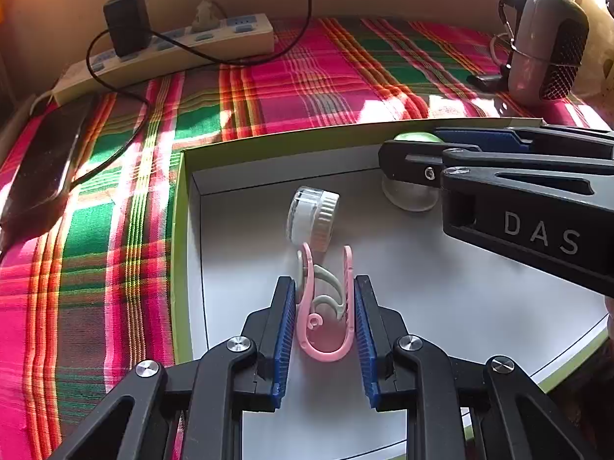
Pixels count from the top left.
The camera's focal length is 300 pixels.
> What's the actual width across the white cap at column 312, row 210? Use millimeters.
around 19 mm
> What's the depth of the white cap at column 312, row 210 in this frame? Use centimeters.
around 13 cm
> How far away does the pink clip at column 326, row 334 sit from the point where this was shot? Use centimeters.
around 12 cm
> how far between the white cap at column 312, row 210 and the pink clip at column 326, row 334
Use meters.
around 0.05 m
